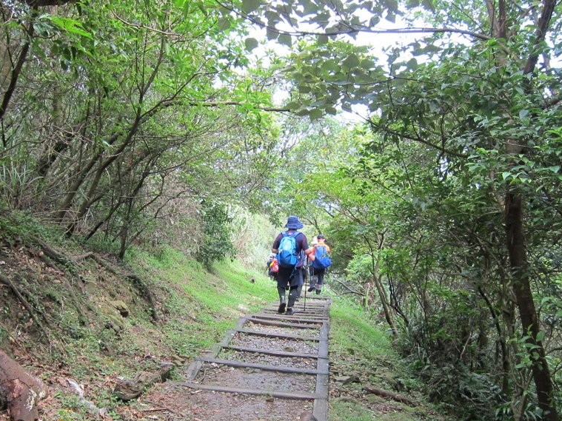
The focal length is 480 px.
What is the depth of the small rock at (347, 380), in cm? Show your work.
Edge pixels: (334, 380), (359, 380)
Actual size ≈ 31.7 cm
Size in pixels = 359 - 334 = 25 px
Distance from the camera = focal length · actual size / size in pixels = 480 · 31.7 / 25 = 608.6 cm
